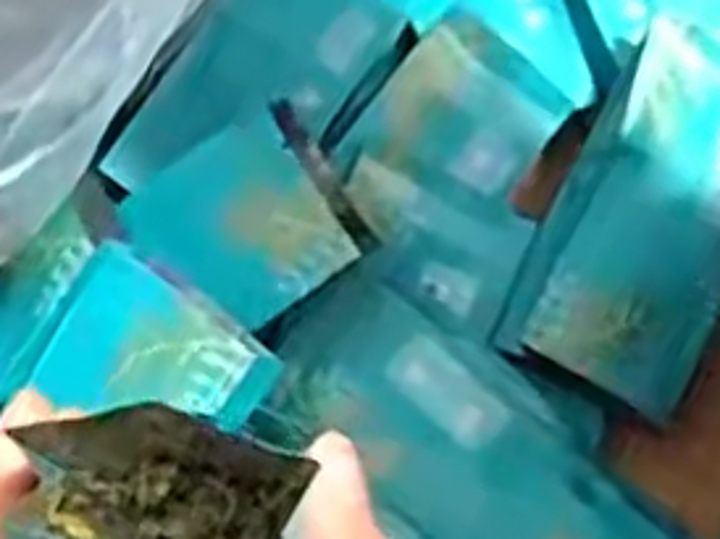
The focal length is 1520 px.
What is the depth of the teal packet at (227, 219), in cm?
45.3
